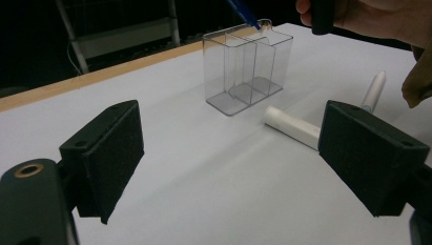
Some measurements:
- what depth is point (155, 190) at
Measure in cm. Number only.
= 23
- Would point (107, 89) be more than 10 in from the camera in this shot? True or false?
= True
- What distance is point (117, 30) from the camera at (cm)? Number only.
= 166
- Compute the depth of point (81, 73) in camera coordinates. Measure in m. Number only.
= 1.62
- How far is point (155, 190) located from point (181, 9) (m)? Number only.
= 2.39
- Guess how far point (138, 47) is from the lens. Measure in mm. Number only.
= 2149
